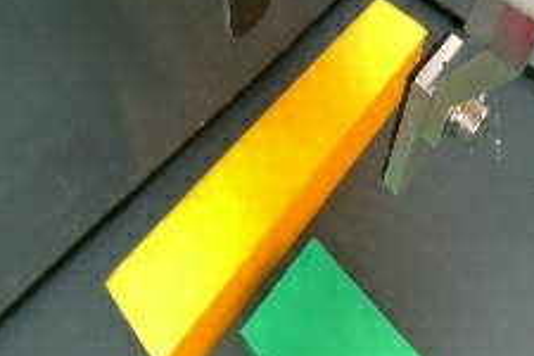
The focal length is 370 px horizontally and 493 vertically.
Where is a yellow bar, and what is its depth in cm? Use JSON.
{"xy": [195, 274], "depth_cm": 15.4}
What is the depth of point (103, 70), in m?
0.19
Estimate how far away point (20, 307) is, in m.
0.18
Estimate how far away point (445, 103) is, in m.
0.11
